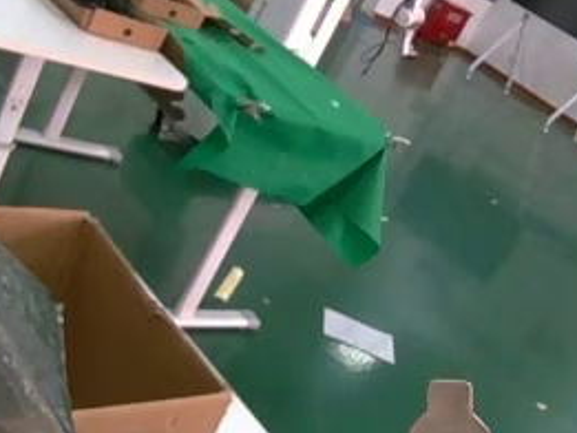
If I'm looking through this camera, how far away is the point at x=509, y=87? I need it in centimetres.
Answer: 751.6 cm
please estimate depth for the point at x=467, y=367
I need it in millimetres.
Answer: 2965 mm
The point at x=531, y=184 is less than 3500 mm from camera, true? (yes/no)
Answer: No
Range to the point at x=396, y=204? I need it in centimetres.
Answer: 417.2 cm
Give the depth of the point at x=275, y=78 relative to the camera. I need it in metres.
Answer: 2.142 m
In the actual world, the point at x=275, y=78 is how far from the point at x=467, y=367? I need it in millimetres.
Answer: 1359 mm
